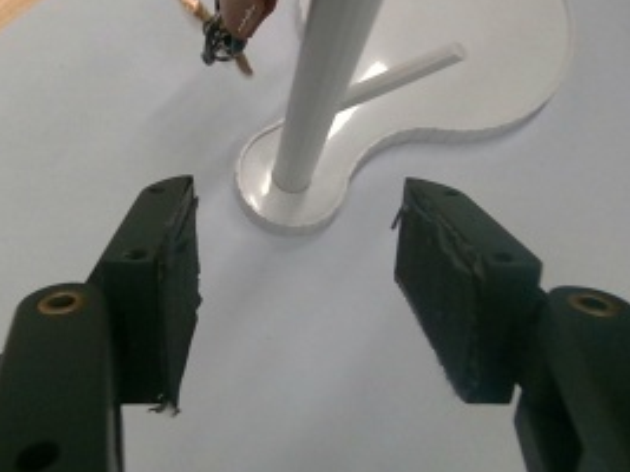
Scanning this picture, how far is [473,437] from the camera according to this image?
259 mm

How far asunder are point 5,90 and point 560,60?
316 mm

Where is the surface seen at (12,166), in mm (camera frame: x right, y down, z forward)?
(-159, -37, 254)

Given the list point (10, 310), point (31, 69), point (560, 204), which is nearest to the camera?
point (10, 310)

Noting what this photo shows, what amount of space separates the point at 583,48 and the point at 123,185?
29.2cm

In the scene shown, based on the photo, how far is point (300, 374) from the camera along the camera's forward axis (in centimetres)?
25.3

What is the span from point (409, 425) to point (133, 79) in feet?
0.769

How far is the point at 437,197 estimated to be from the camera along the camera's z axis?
0.105 m

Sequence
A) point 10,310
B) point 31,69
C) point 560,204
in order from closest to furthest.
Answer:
point 10,310 → point 31,69 → point 560,204

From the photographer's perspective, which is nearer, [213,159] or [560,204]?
[213,159]

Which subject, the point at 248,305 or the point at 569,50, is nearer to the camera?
the point at 248,305

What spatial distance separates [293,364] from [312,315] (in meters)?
0.026

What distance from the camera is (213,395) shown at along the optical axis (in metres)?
0.243

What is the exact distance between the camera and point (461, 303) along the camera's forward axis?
0.087 m

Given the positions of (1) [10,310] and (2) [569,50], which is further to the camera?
(2) [569,50]

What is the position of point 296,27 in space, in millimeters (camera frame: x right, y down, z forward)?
(-12, -124, 302)

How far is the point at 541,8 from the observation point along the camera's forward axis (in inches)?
12.57

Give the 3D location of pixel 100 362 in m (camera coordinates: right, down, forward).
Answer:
(-0.027, 0.016, 0.062)

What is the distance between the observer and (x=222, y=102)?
283 mm

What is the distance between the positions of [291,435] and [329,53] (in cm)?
17.6

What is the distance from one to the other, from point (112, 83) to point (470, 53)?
0.205 metres

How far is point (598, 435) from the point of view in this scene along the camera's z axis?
59 mm

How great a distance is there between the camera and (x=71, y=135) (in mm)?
264
